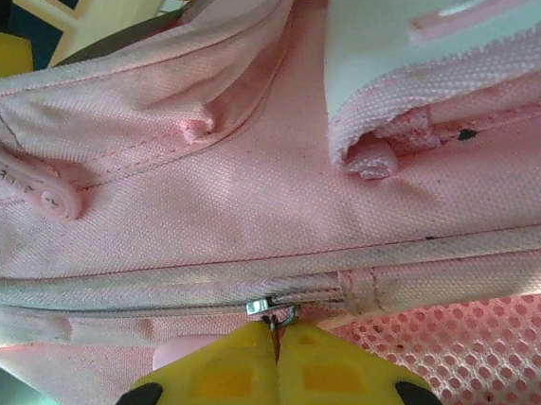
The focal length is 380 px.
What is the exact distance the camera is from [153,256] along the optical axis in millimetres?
104

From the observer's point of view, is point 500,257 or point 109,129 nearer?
point 500,257

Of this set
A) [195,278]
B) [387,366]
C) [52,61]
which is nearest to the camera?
[387,366]

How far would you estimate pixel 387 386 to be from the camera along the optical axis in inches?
2.42

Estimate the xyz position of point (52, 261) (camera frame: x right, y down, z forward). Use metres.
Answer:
(-0.070, 0.019, 0.119)

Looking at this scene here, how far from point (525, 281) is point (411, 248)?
2.4 cm

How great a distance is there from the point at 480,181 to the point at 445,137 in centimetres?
1.4

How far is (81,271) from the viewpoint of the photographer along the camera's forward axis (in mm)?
114

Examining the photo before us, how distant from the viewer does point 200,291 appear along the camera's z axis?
3.88 inches

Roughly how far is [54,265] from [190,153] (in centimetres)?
5.8

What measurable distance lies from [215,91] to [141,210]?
0.041 meters

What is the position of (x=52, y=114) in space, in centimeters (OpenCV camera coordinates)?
(-6.4, -2.6, 10.8)

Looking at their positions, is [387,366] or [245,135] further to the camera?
[245,135]

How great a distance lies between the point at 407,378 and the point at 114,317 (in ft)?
0.283

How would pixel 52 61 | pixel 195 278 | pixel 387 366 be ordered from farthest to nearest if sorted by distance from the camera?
1. pixel 52 61
2. pixel 195 278
3. pixel 387 366

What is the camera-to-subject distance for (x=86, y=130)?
4.31 inches

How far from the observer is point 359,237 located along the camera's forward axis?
0.085 metres

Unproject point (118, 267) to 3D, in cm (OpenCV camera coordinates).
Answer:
(-4.5, 1.9, 10.9)

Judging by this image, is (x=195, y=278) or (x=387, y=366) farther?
(x=195, y=278)

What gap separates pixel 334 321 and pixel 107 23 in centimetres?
78.6

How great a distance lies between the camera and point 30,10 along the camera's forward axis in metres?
0.647

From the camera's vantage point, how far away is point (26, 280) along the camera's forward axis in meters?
0.121

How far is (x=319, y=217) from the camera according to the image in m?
0.089
